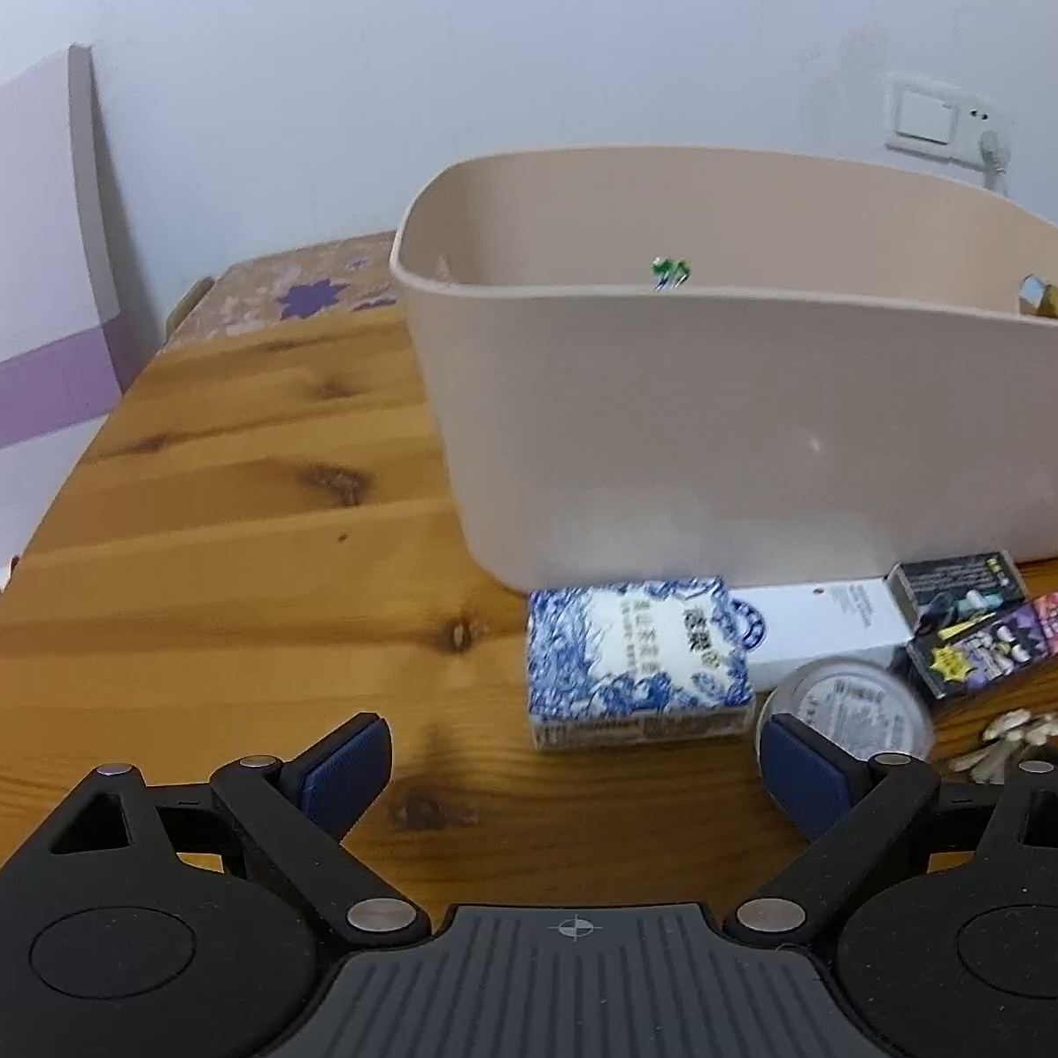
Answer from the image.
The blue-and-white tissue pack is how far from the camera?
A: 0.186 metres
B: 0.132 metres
A
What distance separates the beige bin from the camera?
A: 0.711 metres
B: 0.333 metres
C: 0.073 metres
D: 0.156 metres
D
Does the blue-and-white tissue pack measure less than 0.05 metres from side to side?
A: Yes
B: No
B
